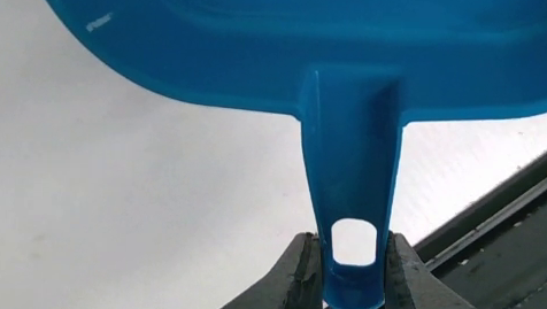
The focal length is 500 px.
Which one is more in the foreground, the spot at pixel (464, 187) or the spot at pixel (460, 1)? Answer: the spot at pixel (460, 1)
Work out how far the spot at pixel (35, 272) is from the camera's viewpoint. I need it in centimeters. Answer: around 28.8 cm
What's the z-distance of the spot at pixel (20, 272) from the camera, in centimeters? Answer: around 28.8 cm
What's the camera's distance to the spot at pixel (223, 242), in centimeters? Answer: around 29.3 cm
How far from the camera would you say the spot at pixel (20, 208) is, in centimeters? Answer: around 27.5 cm
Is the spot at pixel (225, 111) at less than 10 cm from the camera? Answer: no
